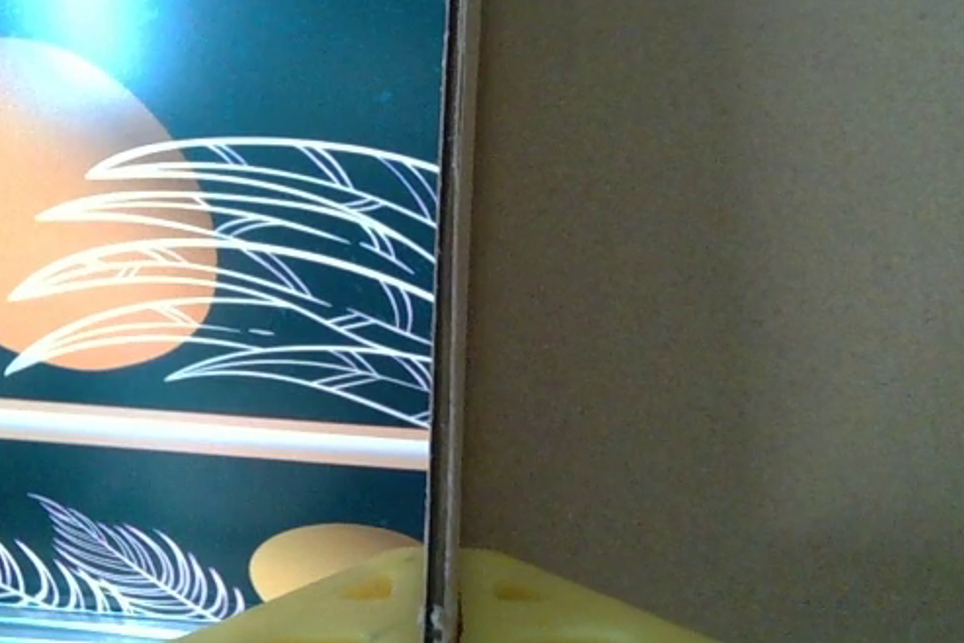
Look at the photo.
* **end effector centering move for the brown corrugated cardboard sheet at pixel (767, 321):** Right 2.2 inches, up 0.4 inches
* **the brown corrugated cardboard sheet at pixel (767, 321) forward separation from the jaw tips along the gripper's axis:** 2.0 inches
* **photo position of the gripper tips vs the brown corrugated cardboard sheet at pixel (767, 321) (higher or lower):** Lower
